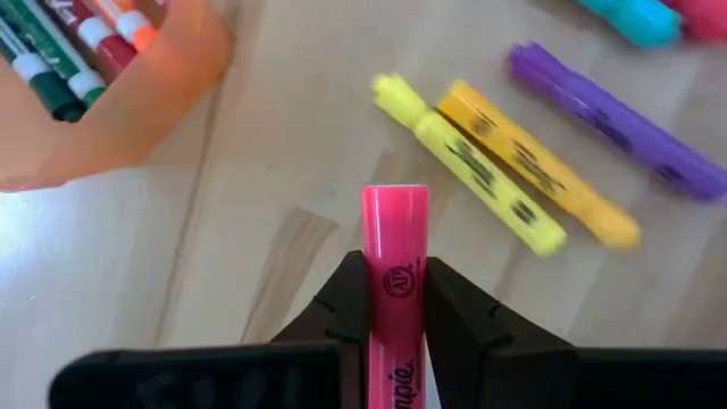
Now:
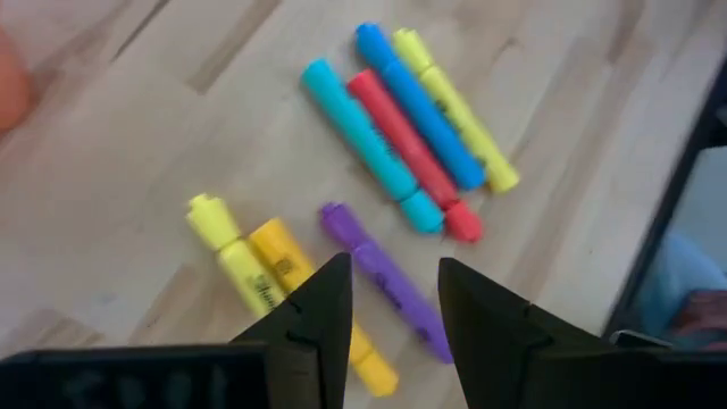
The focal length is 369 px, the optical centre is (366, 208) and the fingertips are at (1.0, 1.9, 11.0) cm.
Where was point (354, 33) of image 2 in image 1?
out of view
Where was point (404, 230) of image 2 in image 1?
[618, 53]
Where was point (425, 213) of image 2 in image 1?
[648, 18]
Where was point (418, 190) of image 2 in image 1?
out of view
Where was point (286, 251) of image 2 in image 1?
[478, 112]
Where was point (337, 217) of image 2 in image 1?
[529, 60]
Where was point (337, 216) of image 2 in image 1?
[528, 59]
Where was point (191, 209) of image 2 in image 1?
[376, 93]
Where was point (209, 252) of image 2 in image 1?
[405, 128]
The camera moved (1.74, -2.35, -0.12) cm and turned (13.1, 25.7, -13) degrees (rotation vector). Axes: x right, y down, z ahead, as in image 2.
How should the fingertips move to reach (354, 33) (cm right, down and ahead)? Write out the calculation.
In image 1: out of view, so can't triangulate
Depth ~ 22.2 cm
Right of the camera = (x - centre x) * depth / focal length = (354 - 366) * 22.2 / 369 = -0.7 cm
Down from the camera = (y - centre y) * depth / focal length = (33 - 208) * 22.2 / 369 = -10.5 cm
From the fingertips = (right, down, depth) - fingertips = (-0.7, -10.5, 22.2) - (1.0, 1.9, 11.0) = (-1.7, -12.4, 11.2) cm
Would the fingertips close on that exact spot? no
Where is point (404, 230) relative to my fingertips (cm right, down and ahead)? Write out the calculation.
In image 1: (618, 53)
Lens distortion: small
Without the rotation = (618, 53) rotated by (-13.1, -25.7, 13) degrees = (429, 193)
Shift in y = 193 - 230 = -37 px
Pixels from centre = 193 - 208 = -15 px
Depth = (focal length * move down - pixels from centre * move ahead) / shift = (369 * (-2.35) - (-15) * (-0.12)) / (-37) = (-867.15 - 1.8) / (-37) = -868.95 / (-37) = 23.5 cm
Right of the camera = (x - centre x) * depth / focal length = (404 - 366) * 23.5 / 369 = 2.4 cm
Down from the camera = (y - centre y) * depth / focal length = (230 - 208) * 23.5 / 369 = 1.4 cm
From the fingertips = (right, down, depth) - fingertips = (2.4, 1.4, 23.5) - (1.0, 1.9, 11.0) = (1.4, -0.5, 12.5) cm
Would the fingertips close on that exact spot? no
